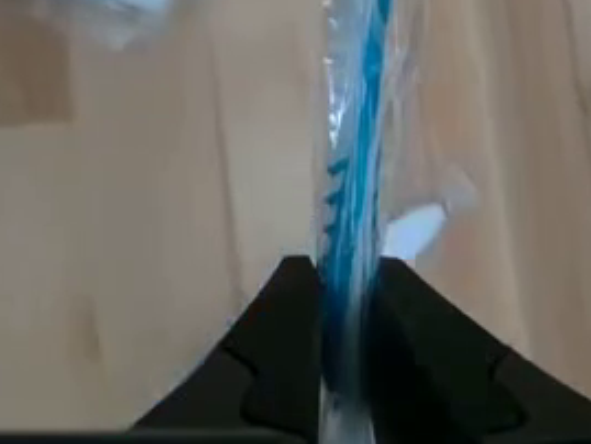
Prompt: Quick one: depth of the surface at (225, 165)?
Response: 21.6 cm

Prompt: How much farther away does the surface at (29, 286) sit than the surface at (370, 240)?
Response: 10.3 cm

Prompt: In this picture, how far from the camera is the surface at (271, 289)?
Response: 9.4 cm

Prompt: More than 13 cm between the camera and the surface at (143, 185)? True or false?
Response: true

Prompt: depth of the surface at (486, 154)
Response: 23.2 cm

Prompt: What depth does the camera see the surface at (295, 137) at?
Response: 22.0 cm

